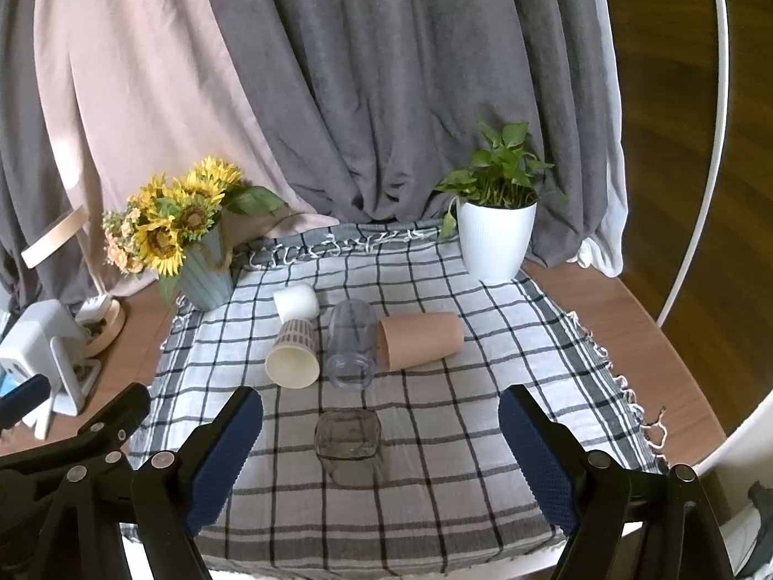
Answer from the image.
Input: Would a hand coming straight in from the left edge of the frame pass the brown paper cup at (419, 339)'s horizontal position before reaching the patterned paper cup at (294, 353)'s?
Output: No
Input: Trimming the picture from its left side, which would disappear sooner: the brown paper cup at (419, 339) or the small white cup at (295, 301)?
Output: The small white cup
